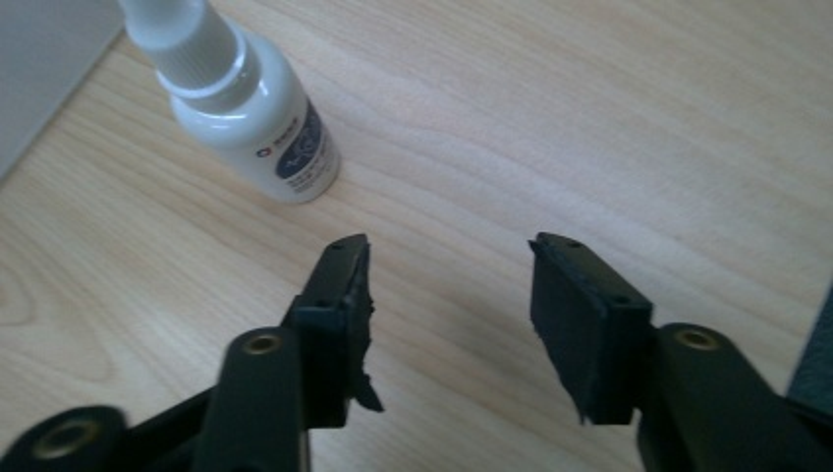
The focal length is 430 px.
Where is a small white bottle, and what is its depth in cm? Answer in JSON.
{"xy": [250, 113], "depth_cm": 9.9}
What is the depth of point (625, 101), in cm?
14.8
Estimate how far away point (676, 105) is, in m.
0.147
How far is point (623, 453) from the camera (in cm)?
12.5
